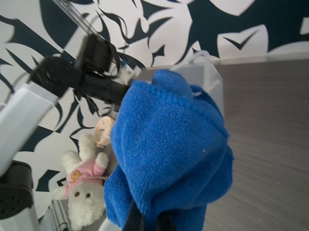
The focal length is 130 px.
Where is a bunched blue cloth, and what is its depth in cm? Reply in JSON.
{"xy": [171, 144], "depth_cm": 6.6}
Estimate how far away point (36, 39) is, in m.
0.513
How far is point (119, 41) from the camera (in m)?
0.619
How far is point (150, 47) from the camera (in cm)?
55.8
